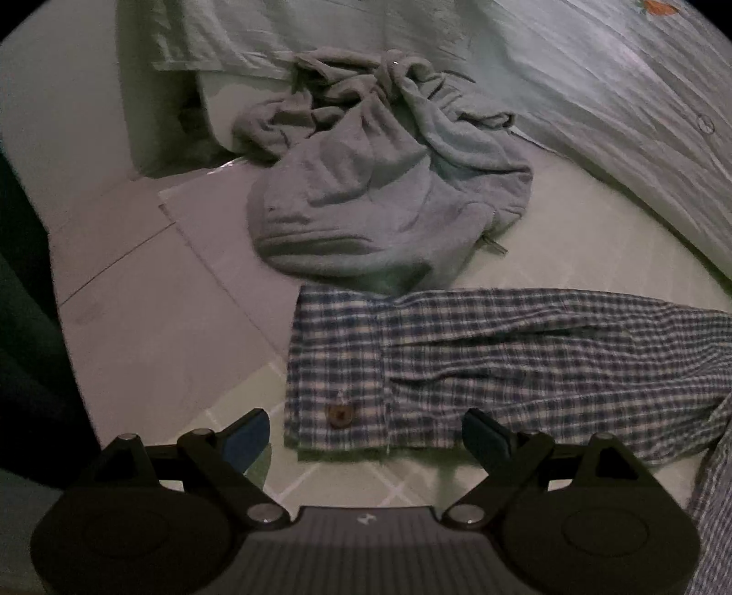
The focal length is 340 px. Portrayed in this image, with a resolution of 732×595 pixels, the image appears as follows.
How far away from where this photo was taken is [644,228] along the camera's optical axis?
1.089 feet

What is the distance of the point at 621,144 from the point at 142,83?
0.603 m

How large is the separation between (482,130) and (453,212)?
0.150 m

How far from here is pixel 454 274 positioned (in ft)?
0.754

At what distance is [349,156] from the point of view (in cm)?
25.5

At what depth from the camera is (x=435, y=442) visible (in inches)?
6.71

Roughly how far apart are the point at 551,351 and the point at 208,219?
291 mm

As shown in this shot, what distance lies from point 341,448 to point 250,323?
0.338 feet

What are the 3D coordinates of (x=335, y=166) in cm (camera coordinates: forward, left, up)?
(25.5, 2.7, 13.6)

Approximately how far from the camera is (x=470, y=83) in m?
0.390

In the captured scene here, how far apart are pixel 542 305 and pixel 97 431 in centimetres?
31.2

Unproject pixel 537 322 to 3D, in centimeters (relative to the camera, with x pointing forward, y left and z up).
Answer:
(20.4, -11.0, 0.7)

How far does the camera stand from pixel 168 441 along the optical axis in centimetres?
16.5

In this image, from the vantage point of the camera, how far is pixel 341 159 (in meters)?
0.255

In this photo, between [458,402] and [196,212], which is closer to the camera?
[458,402]

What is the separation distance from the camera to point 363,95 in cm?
26.9

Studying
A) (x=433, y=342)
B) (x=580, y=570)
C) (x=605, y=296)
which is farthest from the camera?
(x=605, y=296)

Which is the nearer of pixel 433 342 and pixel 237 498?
pixel 237 498

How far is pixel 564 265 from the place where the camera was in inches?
10.47

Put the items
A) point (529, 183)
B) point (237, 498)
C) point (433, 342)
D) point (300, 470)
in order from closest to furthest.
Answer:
point (237, 498)
point (300, 470)
point (433, 342)
point (529, 183)

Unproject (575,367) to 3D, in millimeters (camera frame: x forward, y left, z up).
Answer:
(197, -137, -22)

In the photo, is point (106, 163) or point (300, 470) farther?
point (106, 163)

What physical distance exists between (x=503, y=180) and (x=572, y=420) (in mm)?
235
